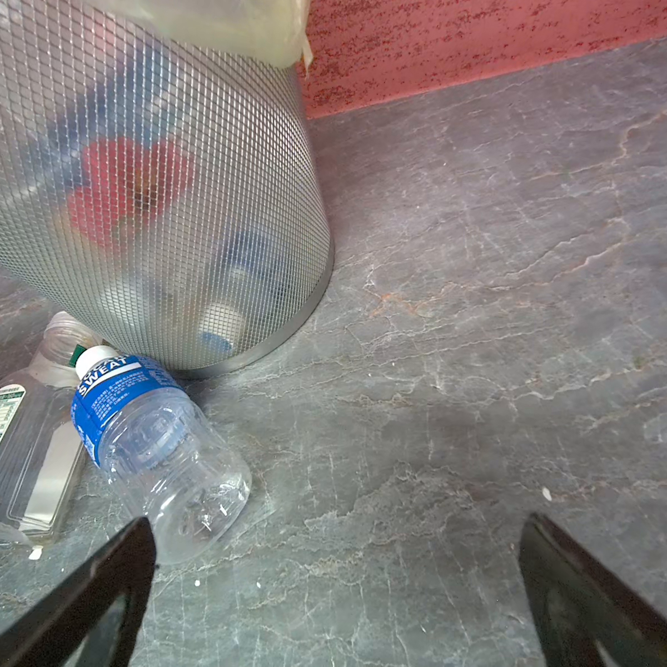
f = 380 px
**Using only one horizontal arrow key, which one, left or right, walks a crosshair from the flat bottle at (x=17, y=451) onto the Sweat bottle at (x=156, y=446)? Answer in JSON.**
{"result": "right"}

**Panning which way, right or left, would carry the flat bottle at (x=17, y=451) out of view before it ever reaches the centre? Answer in JSON.**
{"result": "right"}

